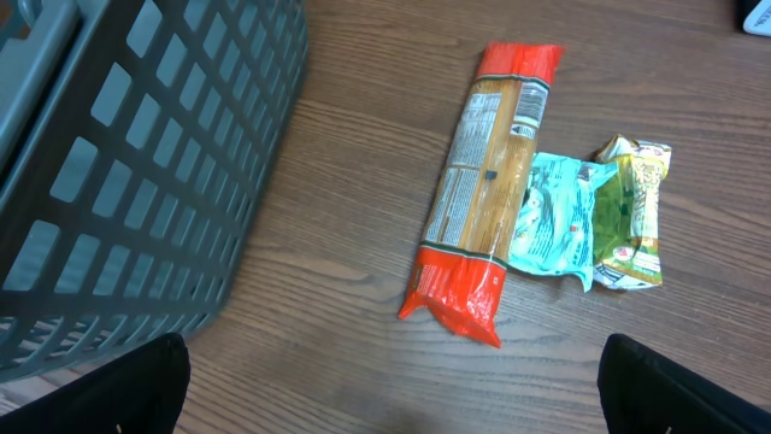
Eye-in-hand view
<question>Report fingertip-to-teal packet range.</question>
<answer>285 mm</answer>
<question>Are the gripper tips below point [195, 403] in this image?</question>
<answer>no</answer>
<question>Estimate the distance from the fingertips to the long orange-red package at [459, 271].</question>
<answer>242 mm</answer>
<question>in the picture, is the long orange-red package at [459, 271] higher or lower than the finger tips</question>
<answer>higher</answer>
